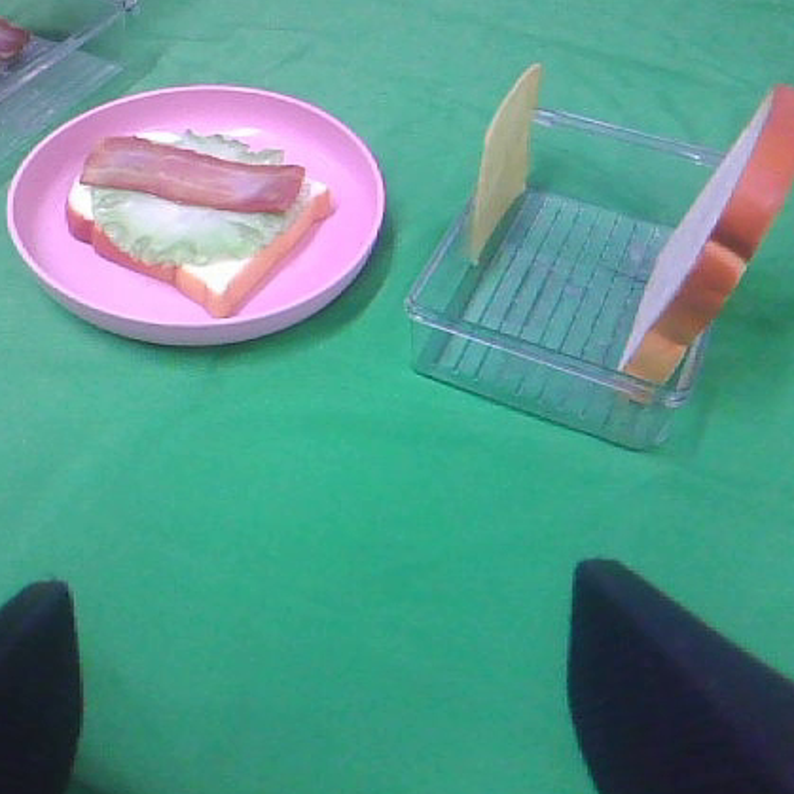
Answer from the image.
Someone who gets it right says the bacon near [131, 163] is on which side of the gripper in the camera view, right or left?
Left.

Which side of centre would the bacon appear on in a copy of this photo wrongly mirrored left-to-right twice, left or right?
Left.

